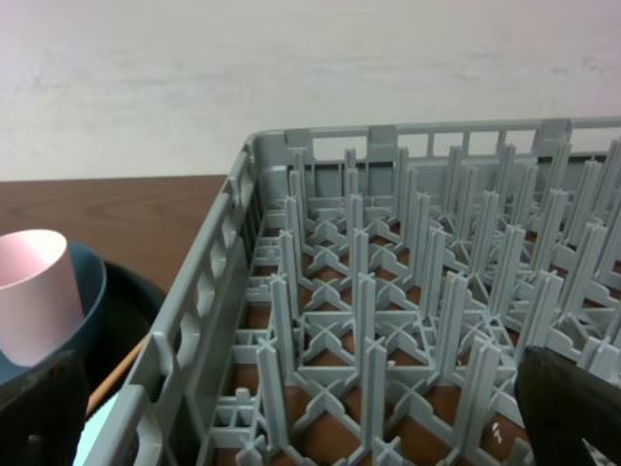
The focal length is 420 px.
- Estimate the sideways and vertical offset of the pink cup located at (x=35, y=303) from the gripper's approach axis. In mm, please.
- 184mm to the left, 92mm down
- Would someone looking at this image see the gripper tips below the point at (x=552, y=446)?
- no
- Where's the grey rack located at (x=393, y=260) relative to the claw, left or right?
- right
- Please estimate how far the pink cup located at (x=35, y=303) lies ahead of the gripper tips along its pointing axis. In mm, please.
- 165mm
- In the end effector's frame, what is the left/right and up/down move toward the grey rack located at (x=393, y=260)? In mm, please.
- 81mm to the right, 113mm down
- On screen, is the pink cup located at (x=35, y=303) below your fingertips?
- no
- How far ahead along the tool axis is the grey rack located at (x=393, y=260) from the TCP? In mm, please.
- 266mm
